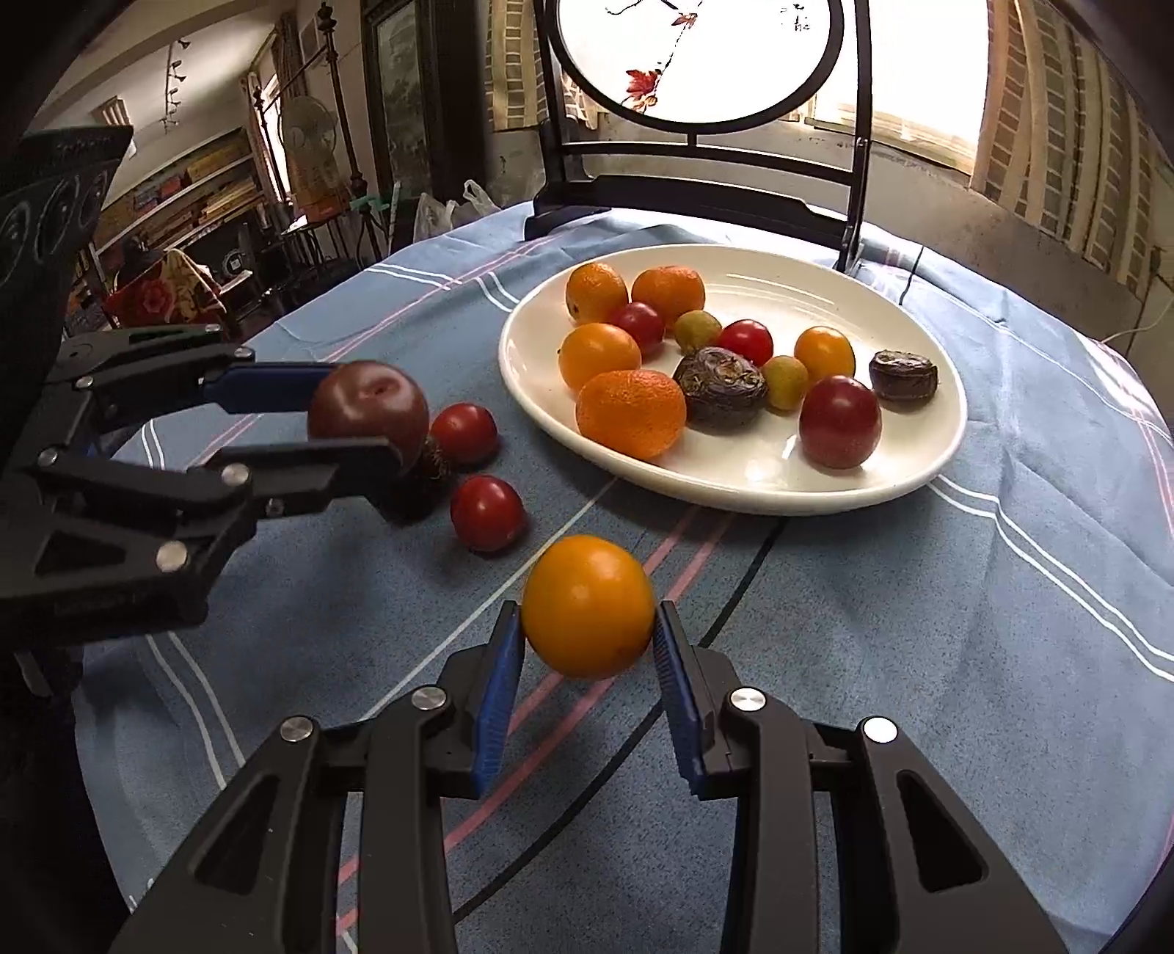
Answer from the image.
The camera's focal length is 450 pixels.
To reach the white plate at [756, 468], the red tomato at [486, 511] would have to move horizontally in the image, toward the right.
Looking at the image, the large orange at [596, 289] is positioned relative to the red tomato at [486, 511] in this vertical direction: up.
Sliding the white plate at [756, 468] over to the large orange at [596, 289] would move it in the image in this vertical direction: up.
toward the red tomato at [486, 511], the camera-relative depth direction for the large orange at [596, 289]: closer
